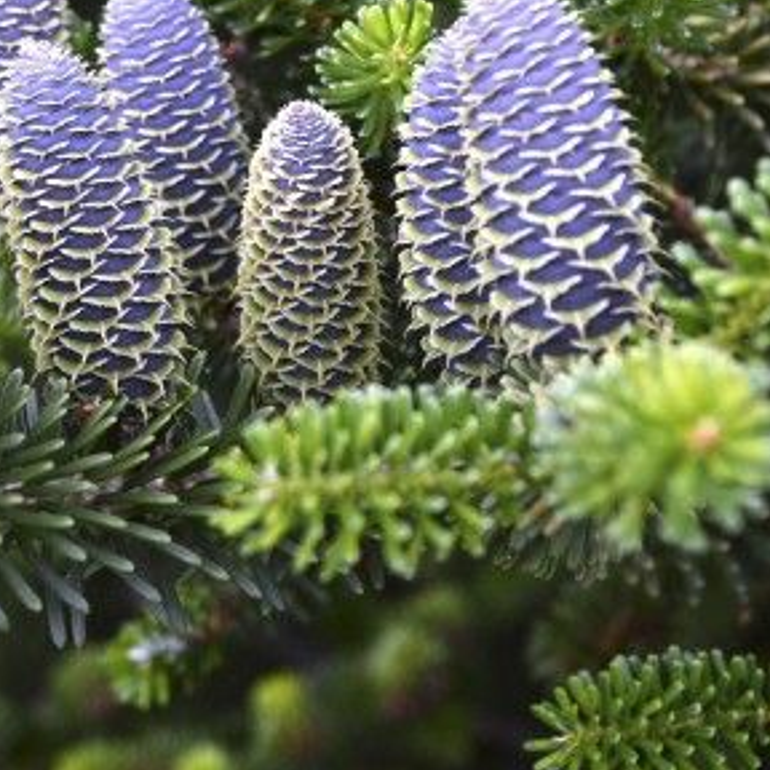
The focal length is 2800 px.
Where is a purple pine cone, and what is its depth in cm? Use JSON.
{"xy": [549, 175], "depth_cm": 46.3}
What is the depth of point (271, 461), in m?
0.432
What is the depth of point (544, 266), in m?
0.463
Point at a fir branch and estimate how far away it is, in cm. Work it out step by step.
Pixel: (378, 479)
Opposite edges: (220, 501), (522, 458)
Size in the image = sqrt((522 - 220)^2 + (501 - 458)^2) = 305 px
Physical size: about 4.8 cm
Distance from the camera = focal length * physical size / size in the image = 2800 * 4.8 / 305 = 44.1 cm
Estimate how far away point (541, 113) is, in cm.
46.4
